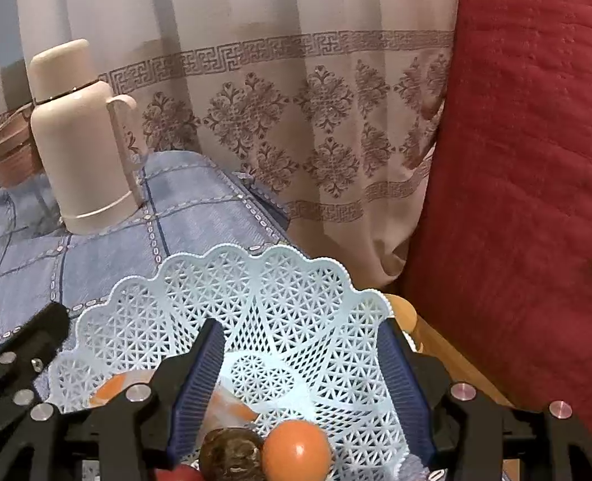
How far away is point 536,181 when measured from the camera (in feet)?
2.21

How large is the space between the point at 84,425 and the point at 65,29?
62.7cm

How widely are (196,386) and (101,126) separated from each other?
38.2 cm

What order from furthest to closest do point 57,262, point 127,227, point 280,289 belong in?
point 127,227 → point 57,262 → point 280,289

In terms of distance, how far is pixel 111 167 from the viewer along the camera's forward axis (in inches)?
15.23

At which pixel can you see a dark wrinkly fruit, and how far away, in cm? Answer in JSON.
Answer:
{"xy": [230, 461], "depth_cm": 15.0}

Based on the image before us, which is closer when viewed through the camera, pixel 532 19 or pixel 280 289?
pixel 280 289

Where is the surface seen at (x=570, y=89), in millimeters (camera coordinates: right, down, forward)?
(620, -341, 533)

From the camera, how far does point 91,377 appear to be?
187mm

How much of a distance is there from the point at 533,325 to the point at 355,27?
85.0 centimetres

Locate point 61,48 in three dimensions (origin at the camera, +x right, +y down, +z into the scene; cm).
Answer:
(-27.5, -22.4, 28.6)

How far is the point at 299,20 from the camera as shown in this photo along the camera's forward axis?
594 millimetres

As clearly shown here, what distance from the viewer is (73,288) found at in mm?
302

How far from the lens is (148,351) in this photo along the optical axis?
226 millimetres

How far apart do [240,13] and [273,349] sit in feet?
2.01

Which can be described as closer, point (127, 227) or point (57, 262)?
point (57, 262)

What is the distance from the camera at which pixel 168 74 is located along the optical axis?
57.8 cm

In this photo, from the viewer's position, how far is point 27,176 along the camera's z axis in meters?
0.35
